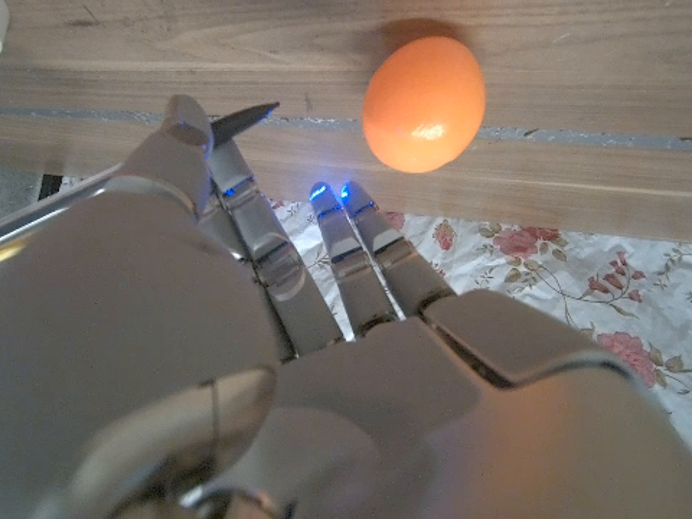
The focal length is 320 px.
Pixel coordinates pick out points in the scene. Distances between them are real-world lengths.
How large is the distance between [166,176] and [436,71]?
165 mm

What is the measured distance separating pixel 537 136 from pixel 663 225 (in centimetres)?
29.9

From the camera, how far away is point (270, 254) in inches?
4.88

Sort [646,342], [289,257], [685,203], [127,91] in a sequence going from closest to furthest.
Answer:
[289,257]
[127,91]
[685,203]
[646,342]

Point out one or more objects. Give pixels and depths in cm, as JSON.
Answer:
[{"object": "ball", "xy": [424, 103], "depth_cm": 19.1}]

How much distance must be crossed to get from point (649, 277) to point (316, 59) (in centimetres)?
56.5

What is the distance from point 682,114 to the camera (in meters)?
0.257

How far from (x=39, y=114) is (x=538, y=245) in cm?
72.7

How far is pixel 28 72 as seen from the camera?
0.303 meters

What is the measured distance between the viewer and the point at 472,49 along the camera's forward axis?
219 mm

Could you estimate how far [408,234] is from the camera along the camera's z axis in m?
0.562

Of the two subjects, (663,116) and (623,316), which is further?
(623,316)

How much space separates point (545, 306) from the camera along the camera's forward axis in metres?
0.500

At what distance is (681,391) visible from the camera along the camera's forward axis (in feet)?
1.508

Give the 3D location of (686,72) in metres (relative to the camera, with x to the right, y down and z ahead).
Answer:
(0.207, -0.105, 0.220)

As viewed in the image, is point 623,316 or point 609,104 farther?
point 623,316

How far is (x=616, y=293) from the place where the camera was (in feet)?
1.659

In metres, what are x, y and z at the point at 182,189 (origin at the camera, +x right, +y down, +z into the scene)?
(-0.043, -0.017, 0.081)
